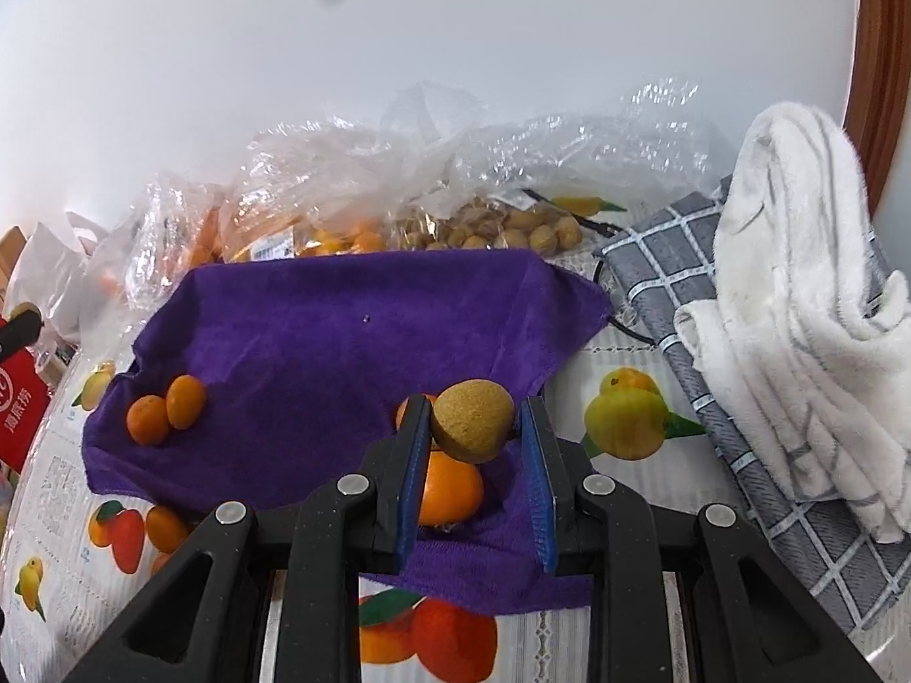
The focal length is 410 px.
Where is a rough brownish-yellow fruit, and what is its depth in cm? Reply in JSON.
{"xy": [472, 416], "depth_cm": 10.8}
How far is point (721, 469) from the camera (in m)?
0.187
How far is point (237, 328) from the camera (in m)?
0.307
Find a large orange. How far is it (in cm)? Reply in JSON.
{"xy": [454, 485], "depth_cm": 17.1}
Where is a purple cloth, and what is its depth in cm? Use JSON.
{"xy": [304, 351], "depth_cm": 28.0}
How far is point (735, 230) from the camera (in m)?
0.246
